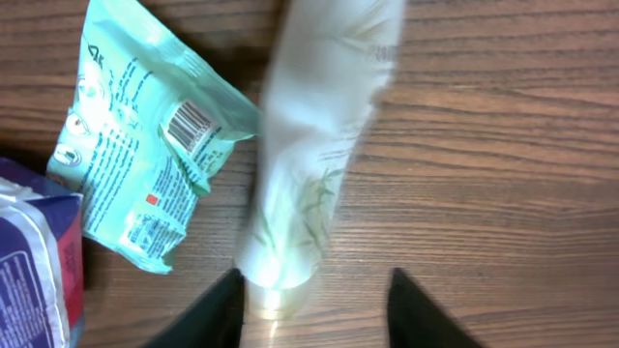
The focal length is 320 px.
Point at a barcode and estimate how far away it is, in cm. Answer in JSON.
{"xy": [190, 122], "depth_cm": 12.9}
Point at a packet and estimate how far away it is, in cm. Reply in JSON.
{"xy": [160, 117], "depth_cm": 12.9}
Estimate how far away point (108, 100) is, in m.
0.13
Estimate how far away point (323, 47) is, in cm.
13.8
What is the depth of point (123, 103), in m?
0.13
